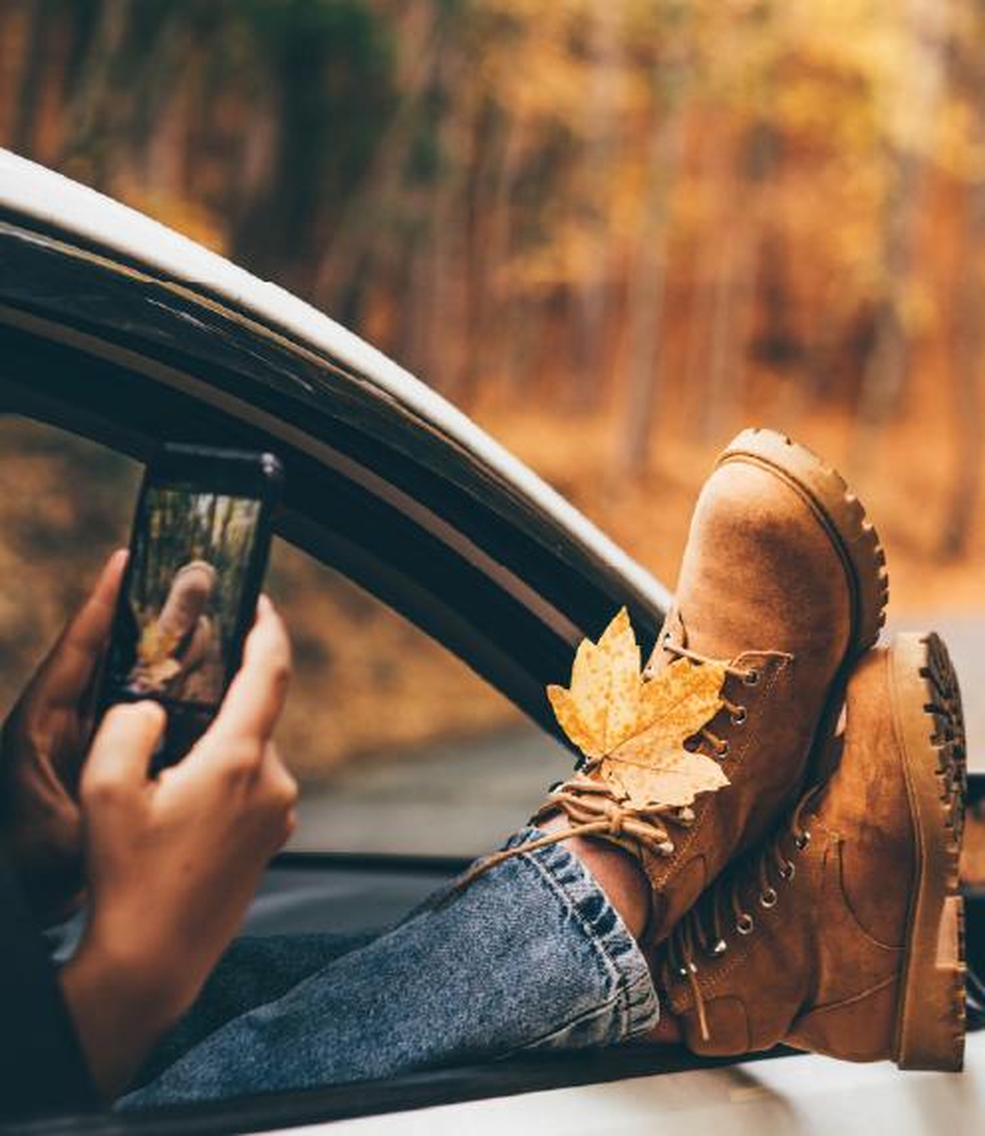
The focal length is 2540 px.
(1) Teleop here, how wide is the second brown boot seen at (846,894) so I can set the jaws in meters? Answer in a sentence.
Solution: The width across the second brown boot seen at (846,894) works out to 0.11 meters.
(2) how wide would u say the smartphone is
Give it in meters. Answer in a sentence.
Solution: The span of the smartphone from edge to edge is 0.06 meters.
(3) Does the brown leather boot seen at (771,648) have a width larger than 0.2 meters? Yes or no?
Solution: no
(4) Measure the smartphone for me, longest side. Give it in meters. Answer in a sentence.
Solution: The span of the smartphone along its longest direction is 0.14 meters.
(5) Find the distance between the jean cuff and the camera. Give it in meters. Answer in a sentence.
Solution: Looking through the camera, the jean cuff is about 1.21 meters away.
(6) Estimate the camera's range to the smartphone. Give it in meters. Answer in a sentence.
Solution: The distance from the camera to the smartphone is 1.12 meters.
